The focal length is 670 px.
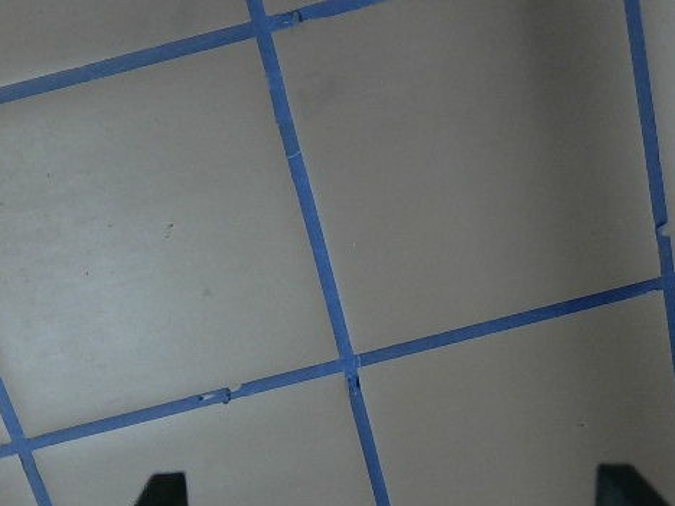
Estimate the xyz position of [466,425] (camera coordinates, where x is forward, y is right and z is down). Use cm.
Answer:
(50.5, 9.7, 13.0)

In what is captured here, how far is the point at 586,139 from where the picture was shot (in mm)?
455

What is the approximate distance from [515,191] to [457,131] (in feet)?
0.191

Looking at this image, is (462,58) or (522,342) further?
(522,342)

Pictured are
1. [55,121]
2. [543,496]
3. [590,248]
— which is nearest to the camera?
[55,121]

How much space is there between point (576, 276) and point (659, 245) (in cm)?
6.3

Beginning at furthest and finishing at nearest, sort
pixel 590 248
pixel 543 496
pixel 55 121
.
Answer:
pixel 543 496
pixel 590 248
pixel 55 121

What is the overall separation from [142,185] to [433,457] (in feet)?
0.959

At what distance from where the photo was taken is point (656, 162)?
1.513ft

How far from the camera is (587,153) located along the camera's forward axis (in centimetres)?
45.7

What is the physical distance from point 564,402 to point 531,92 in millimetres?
231

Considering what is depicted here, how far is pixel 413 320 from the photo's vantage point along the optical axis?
1.582 ft

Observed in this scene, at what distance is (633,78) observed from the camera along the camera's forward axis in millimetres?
446

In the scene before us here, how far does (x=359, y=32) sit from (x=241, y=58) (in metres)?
0.078

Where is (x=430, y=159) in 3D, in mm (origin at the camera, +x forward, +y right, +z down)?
(454, 63, -64)

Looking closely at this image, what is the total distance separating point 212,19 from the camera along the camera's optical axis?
425 mm

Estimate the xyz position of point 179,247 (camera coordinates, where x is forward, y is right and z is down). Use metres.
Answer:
(0.461, -0.108, -0.004)

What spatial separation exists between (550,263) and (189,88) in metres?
0.275

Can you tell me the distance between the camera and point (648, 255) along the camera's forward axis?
478 millimetres

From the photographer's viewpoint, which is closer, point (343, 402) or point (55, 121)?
point (55, 121)

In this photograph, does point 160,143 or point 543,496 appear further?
point 543,496

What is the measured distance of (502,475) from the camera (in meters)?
0.517

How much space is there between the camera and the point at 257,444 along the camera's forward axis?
0.501m
